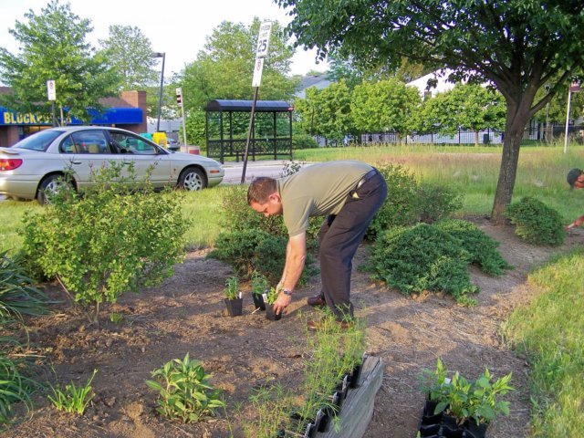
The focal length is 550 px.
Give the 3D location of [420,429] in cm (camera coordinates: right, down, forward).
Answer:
(71, 116, 303)

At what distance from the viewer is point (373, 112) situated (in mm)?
39031

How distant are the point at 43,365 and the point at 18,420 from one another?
0.69 m

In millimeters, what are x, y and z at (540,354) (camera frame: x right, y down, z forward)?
(1949, 1062, 4297)

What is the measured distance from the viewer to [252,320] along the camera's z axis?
14.2 ft

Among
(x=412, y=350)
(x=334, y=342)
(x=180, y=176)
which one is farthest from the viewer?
(x=180, y=176)

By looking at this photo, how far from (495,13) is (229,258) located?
4.89m

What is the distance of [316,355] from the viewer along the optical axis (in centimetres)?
323

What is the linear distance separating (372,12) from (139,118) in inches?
1232

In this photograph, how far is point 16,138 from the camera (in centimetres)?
3203

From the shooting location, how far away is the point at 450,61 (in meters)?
8.68

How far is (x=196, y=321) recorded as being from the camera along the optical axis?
4.21m

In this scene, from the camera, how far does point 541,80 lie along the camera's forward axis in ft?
27.7

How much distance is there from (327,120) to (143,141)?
105 ft

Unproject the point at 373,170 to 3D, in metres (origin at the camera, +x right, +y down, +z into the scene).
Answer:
(0.64, -0.38, 4.31)

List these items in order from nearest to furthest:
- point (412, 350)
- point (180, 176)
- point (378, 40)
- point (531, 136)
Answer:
1. point (412, 350)
2. point (378, 40)
3. point (180, 176)
4. point (531, 136)

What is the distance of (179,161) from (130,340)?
29.3 ft

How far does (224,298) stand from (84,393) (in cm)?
211

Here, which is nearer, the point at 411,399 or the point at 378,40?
the point at 411,399

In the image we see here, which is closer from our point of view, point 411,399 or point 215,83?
point 411,399

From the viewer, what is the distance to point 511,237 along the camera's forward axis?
27.0ft

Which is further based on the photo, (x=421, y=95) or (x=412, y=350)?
(x=421, y=95)

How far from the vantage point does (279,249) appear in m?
5.02
